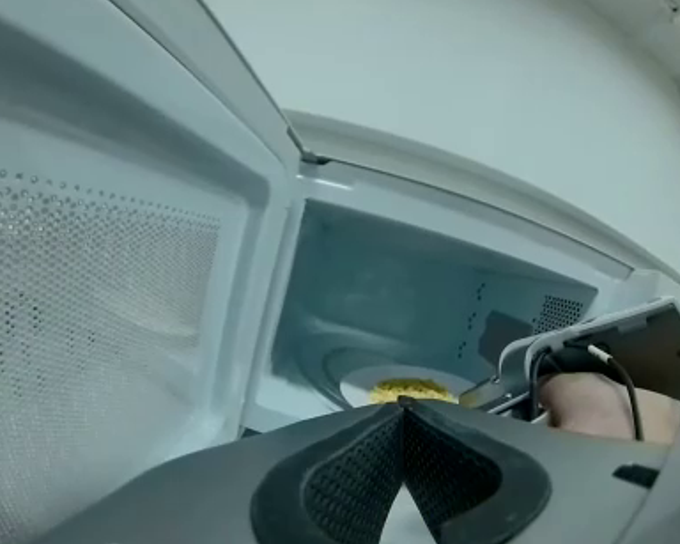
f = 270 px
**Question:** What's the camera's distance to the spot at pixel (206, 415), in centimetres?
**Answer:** 14.9 cm

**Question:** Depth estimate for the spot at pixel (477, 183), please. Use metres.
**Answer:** 1.214 m

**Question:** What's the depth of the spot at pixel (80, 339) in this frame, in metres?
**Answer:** 0.057 m

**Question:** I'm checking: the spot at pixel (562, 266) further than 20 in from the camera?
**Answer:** no

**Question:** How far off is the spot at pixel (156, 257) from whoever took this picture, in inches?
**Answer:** 3.4 in

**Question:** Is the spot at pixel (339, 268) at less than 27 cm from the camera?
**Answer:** no

